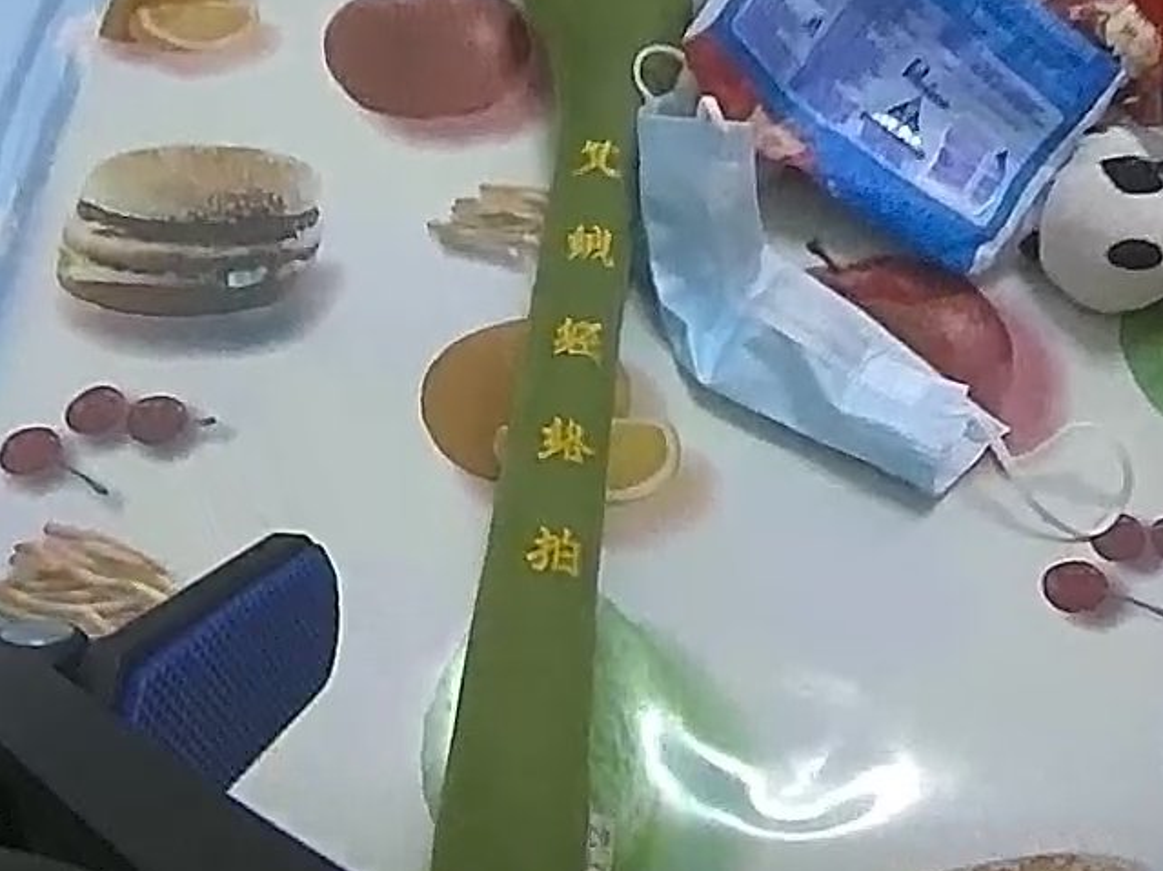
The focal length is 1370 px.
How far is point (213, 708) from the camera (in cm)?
10.6
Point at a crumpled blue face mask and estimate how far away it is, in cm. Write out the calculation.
Pixel: (803, 350)
Edges: (639, 166), (928, 501)
Apparent span = √((928 - 639)² + (501 - 166)²) = 442 px
Actual span ≈ 14.0 cm
Depth = focal length × actual span / apparent span = 1370 × 14.0 / 442 = 43.4 cm
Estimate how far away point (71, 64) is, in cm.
49.3
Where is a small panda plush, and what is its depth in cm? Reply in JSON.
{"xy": [1160, 213], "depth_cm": 45.1}
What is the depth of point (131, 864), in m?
0.06
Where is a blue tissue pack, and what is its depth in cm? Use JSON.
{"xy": [901, 57], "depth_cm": 48.3}
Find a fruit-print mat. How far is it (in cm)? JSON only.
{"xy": [241, 402], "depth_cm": 39.8}
